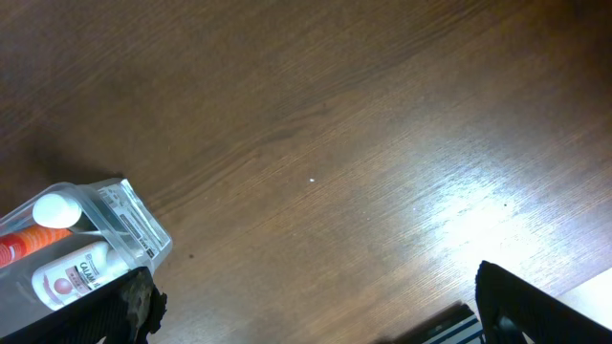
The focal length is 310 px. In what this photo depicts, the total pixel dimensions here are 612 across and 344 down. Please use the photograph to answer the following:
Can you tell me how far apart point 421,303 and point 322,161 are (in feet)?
0.77

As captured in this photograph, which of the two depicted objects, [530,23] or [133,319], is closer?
[133,319]

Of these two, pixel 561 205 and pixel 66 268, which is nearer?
pixel 66 268

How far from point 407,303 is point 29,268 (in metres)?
0.49

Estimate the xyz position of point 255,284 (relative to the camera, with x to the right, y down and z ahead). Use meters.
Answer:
(-0.062, 0.148, 0.405)

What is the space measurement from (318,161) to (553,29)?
0.31m

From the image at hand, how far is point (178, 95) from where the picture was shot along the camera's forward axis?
0.36m

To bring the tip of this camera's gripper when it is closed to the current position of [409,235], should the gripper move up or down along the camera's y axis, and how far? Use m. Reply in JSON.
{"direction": "down", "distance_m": 0.048}

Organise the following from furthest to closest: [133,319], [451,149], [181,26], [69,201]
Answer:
[451,149], [181,26], [69,201], [133,319]

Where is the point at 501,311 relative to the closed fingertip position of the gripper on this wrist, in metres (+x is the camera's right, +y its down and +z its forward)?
(0.050, 0.000, -0.018)

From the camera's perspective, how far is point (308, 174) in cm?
37.9

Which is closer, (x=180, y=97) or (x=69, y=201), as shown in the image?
(x=69, y=201)

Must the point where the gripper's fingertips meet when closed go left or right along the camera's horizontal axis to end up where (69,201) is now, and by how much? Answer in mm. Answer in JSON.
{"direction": "left", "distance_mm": 208}

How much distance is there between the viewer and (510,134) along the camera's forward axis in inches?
14.77

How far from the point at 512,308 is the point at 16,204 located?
0.51 metres

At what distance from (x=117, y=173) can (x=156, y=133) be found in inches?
2.79

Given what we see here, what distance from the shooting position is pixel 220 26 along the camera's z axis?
34.6cm

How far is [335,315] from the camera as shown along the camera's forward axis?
0.42 m

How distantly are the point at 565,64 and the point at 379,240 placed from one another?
303 millimetres

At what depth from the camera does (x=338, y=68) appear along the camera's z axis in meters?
0.36

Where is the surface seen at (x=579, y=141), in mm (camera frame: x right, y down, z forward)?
(341, -36, 379)

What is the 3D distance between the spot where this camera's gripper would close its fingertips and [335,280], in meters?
0.33

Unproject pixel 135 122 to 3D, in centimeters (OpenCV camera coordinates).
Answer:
(-19.8, -5.7, 36.3)

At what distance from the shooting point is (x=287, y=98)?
362 millimetres

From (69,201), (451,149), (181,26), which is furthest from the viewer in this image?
(451,149)

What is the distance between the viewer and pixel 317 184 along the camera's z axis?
382mm

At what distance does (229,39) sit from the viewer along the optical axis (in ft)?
1.15
